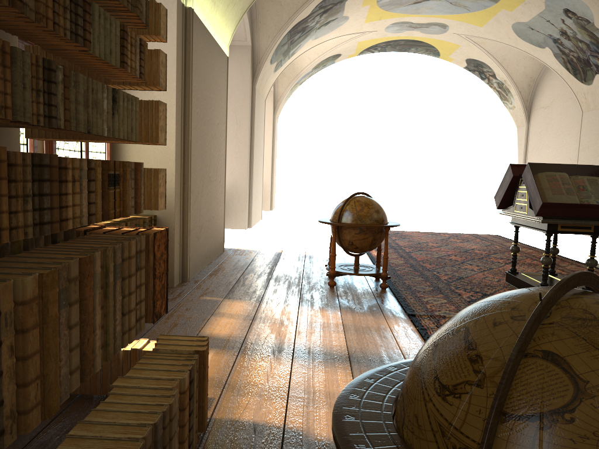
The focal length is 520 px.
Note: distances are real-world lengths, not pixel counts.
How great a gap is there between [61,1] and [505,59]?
22107mm

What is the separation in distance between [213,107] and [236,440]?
23.1 feet

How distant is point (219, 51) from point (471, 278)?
20.0ft

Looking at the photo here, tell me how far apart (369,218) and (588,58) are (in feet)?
41.9

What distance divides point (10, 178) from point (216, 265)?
7.59 meters

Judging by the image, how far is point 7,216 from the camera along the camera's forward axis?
67.6 inches

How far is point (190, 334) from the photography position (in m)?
5.32

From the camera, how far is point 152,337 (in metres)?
5.20

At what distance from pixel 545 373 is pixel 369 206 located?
21.9 feet

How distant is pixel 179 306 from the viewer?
6.39 meters

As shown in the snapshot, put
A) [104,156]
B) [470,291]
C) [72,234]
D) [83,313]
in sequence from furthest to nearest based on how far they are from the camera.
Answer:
[470,291], [104,156], [72,234], [83,313]

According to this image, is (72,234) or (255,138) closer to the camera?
(72,234)

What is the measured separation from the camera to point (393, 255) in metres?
11.1

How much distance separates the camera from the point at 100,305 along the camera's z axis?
2546mm

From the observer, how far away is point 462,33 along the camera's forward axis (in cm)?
1984

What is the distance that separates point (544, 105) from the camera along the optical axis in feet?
69.6

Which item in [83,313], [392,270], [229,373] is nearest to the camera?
[83,313]

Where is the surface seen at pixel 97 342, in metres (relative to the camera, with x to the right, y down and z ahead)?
(-0.96, 0.52, 2.48)

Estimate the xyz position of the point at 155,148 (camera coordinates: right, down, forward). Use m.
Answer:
(-2.01, -1.21, 7.22)

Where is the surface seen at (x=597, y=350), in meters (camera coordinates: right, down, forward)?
(0.68, 0.26, 1.18)

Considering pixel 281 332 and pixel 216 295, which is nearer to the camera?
pixel 281 332

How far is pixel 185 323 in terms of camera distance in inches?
224

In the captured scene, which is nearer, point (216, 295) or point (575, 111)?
point (216, 295)
